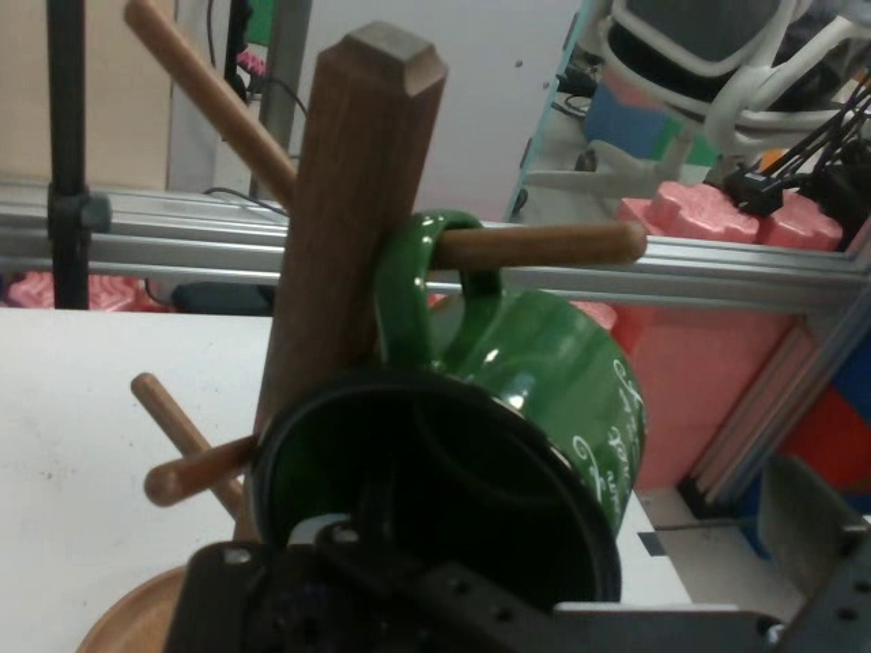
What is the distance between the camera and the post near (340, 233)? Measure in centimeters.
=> ~19.5 centimeters.
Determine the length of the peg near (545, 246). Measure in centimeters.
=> ~4.9 centimeters.
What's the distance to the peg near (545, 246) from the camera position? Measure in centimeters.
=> ~17.9 centimeters.
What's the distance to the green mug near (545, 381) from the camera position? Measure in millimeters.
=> ~189 millimeters.
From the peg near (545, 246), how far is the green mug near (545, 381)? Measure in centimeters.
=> ~3.2 centimeters.
